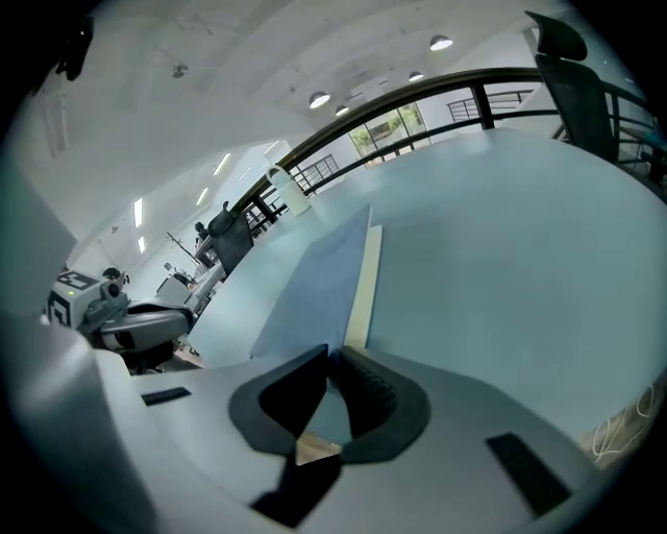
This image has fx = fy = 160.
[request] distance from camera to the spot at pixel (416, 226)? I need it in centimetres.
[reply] 18.7
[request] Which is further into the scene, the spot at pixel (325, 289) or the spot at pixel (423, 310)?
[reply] spot at pixel (325, 289)
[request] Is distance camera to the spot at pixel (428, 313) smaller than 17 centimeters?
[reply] yes
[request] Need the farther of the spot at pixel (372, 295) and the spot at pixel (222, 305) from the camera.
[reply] spot at pixel (222, 305)
